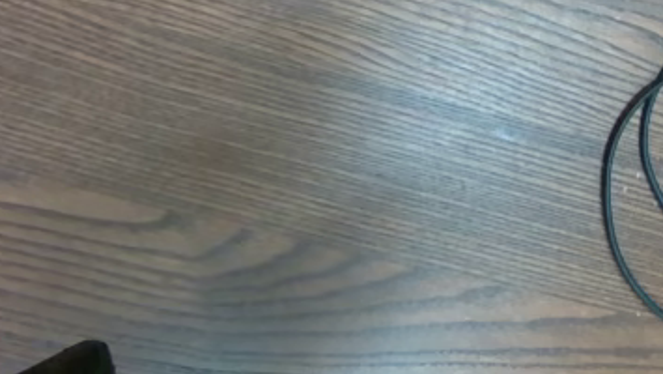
Need depth of pixel (521, 346) from the camera. around 33.4 centimetres
Report the point-to-point distance between pixel (521, 346) and pixel (546, 88). around 14.5 centimetres
Can you estimate how far pixel (583, 32) is from pixel (609, 17)? around 1.7 centimetres
Estimate the distance from the camera to pixel (86, 350). around 9.5 centimetres
How far away does pixel (546, 88) sit from the point where this was shot? around 31.8 centimetres
What's the depth of pixel (92, 311) in this frame? around 34.1 centimetres
